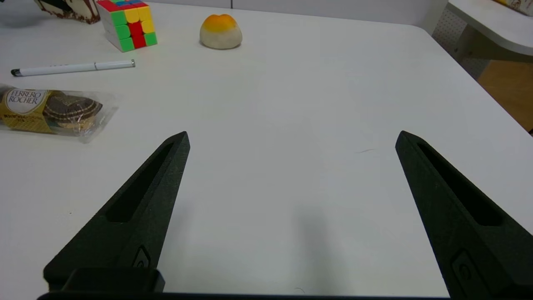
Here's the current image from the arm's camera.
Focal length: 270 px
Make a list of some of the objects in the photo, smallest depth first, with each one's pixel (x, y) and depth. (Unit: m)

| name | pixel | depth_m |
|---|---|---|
| Ferrero Rocher chocolate pack | [79, 114] | 0.249 |
| white pen | [93, 66] | 0.350 |
| Rubik's cube | [128, 25] | 0.380 |
| orange and beige bun | [222, 31] | 0.403 |

